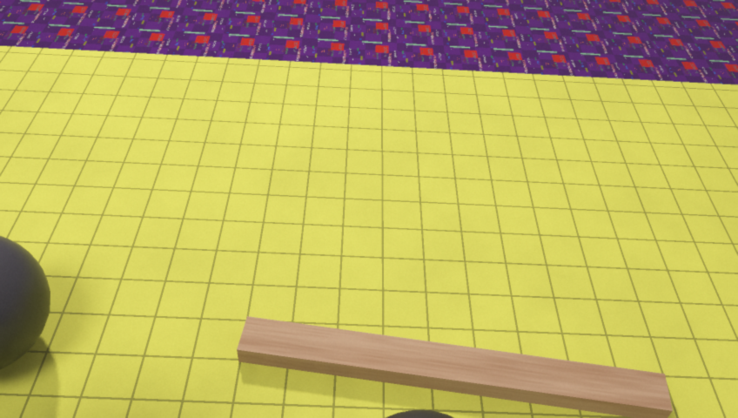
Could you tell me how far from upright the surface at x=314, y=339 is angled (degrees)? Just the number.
90
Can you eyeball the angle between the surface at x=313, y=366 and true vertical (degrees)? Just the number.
0
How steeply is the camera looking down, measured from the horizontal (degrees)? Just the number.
45
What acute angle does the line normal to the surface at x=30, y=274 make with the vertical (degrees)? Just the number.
63
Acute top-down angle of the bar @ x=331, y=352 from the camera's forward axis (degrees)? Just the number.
86
